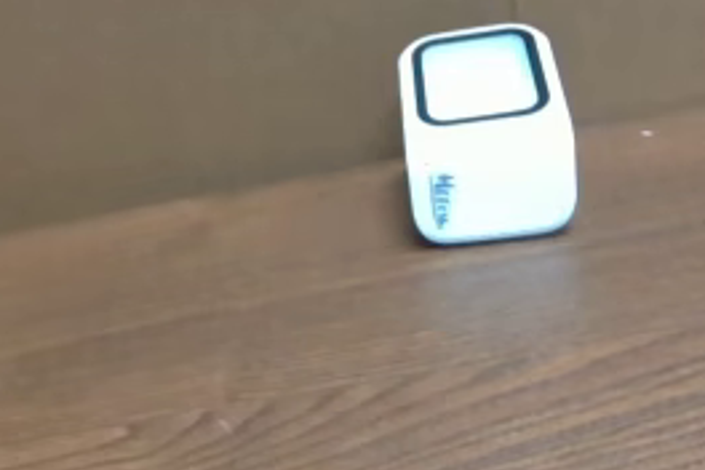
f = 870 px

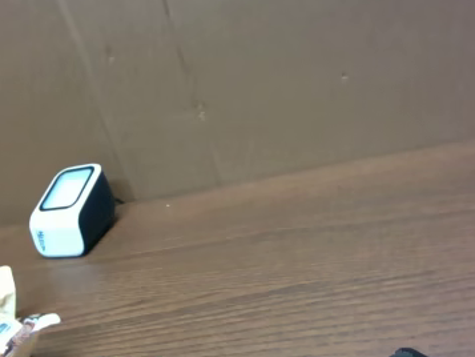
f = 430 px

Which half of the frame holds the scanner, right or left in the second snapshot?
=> Left.
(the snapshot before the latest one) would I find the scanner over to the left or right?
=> Right.
